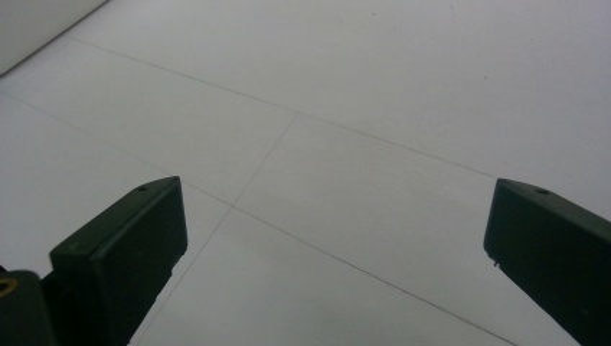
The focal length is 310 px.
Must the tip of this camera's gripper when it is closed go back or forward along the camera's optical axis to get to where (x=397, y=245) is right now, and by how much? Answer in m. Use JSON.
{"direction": "forward", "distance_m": 0.076}

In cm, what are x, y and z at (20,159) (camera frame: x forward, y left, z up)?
(26.9, 24.6, 1.2)

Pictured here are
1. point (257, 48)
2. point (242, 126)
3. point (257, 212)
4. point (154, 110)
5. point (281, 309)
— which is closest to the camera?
point (281, 309)

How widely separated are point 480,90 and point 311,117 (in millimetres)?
132

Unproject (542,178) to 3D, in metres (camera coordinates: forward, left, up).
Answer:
(0.197, -0.151, -0.003)

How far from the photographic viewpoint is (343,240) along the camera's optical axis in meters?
0.194

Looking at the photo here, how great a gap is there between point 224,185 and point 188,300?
3.13 inches

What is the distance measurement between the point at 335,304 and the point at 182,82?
239 millimetres

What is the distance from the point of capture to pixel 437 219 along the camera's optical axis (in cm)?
19.3

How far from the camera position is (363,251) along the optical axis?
0.620 feet

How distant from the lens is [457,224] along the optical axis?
0.190 meters

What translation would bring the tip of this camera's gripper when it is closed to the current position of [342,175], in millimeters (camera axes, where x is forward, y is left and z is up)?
(106, -17, 5)

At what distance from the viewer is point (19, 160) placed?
268 millimetres

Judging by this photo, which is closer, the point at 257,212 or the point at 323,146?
the point at 257,212

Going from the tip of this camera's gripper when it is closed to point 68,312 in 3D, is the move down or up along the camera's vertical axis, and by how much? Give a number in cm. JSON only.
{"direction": "down", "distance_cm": 1.9}

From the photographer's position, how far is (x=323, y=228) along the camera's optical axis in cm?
20.0

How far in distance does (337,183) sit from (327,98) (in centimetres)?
8.1

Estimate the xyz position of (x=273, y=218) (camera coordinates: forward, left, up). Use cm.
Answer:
(20.9, 2.1, -3.0)

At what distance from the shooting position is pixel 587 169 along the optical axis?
0.196m

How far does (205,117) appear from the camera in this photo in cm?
26.6

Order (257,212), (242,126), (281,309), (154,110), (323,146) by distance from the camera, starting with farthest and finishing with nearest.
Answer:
(154,110) → (242,126) → (323,146) → (257,212) → (281,309)

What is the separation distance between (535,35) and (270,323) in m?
0.309

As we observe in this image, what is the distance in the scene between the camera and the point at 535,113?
22.4 cm

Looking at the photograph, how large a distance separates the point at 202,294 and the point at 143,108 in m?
0.183

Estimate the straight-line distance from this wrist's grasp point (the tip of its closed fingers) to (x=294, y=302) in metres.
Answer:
0.096

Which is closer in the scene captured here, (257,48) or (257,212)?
(257,212)
